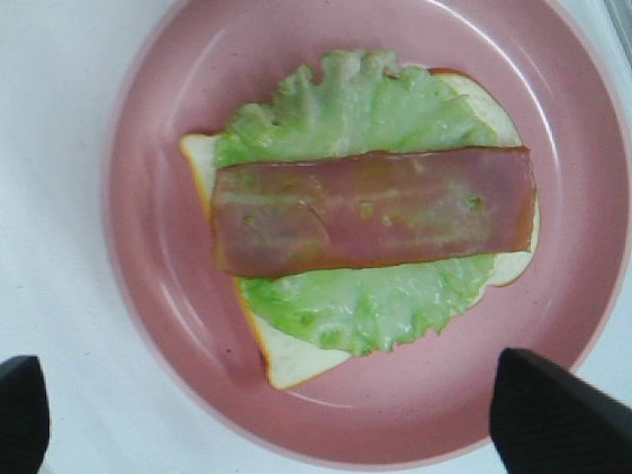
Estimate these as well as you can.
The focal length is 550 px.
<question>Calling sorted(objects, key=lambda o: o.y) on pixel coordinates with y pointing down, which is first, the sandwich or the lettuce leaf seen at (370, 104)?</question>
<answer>the lettuce leaf</answer>
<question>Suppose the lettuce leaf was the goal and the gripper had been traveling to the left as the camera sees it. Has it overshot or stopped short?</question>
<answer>overshot</answer>
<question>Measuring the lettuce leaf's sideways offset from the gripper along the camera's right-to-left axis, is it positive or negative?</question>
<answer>negative</answer>
